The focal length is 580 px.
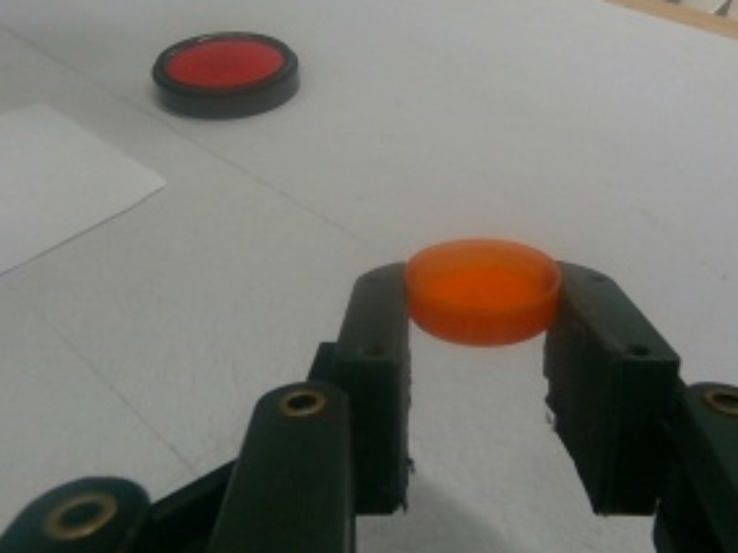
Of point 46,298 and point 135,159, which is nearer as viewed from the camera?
point 46,298

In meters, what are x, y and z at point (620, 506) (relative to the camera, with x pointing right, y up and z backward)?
(0.034, -0.031, -0.073)

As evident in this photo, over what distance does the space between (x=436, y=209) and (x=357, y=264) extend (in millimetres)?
43

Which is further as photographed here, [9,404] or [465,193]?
[465,193]

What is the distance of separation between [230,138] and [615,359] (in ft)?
0.739

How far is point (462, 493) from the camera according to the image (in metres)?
0.140

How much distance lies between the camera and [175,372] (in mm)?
170

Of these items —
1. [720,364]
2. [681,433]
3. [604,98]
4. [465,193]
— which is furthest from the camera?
[604,98]

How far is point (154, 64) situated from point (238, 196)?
105 mm

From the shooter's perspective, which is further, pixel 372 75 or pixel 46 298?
pixel 372 75

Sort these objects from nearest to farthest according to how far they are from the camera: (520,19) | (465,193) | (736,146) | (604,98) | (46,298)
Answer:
(46,298) → (465,193) → (736,146) → (604,98) → (520,19)

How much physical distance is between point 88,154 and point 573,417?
0.779 ft

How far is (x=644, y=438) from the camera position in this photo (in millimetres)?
70

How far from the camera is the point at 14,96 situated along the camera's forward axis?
290 mm

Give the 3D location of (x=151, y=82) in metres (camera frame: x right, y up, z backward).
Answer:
(-0.108, 0.097, -0.300)

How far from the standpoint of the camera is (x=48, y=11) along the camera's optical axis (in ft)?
1.199

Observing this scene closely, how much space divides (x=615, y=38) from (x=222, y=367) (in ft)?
1.003

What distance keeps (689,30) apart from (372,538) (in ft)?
1.194

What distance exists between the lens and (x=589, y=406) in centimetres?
7.6

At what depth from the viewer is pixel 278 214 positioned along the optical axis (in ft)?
0.724

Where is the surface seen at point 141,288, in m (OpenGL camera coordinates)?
(-0.074, -0.004, -0.195)

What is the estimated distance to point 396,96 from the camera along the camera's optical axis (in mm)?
285

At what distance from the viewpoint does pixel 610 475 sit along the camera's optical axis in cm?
7.2
